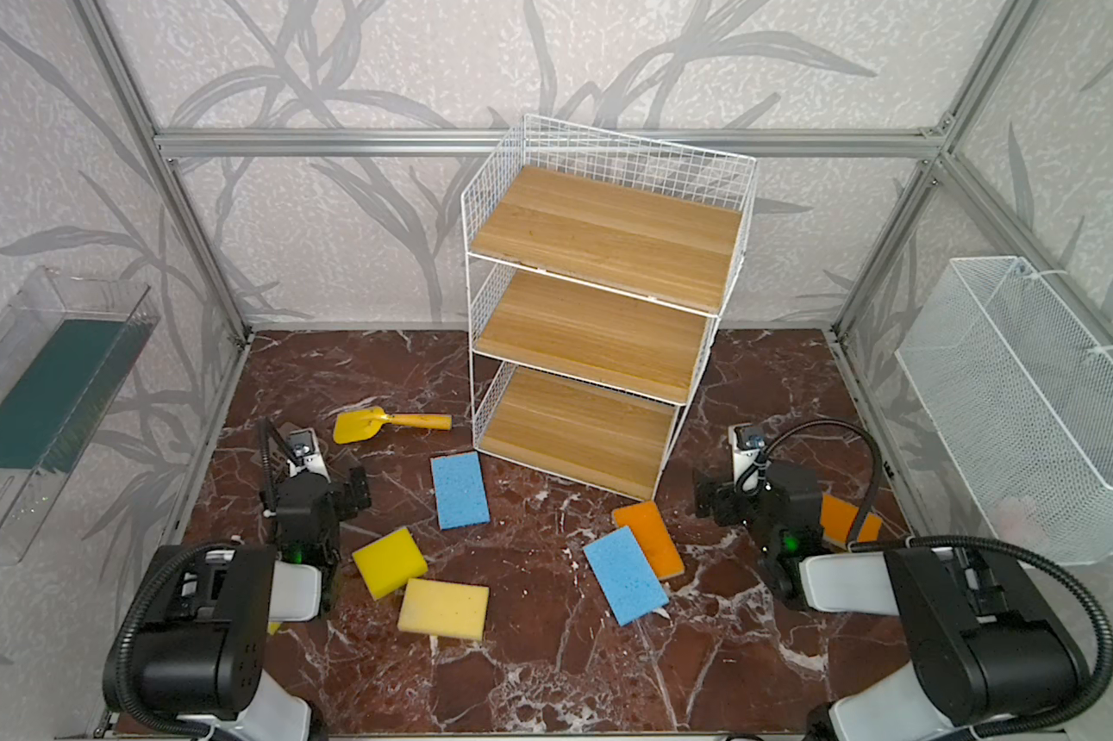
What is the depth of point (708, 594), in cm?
90.1
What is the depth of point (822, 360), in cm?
119.5
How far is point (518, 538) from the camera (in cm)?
95.9
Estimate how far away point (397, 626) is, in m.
0.86
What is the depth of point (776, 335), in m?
1.24
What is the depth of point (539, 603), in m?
0.90
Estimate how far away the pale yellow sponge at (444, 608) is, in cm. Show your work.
Opposite edges: (403, 603), (486, 613)
Real size ≈ 11.8 cm
Size in the image = √((486 - 403)² + (613 - 603)²) = 84 px
Focal length ≈ 630 px
Depth = focal length · real size / size in the image = 630 · 11.8 / 84 = 88.5 cm
